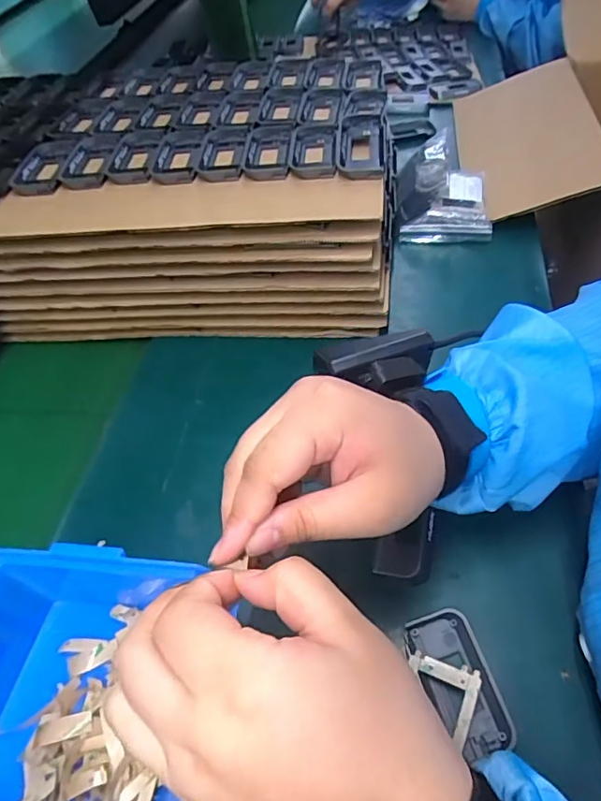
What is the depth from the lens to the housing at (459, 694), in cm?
28.7
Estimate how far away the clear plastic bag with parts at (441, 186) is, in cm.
55.7
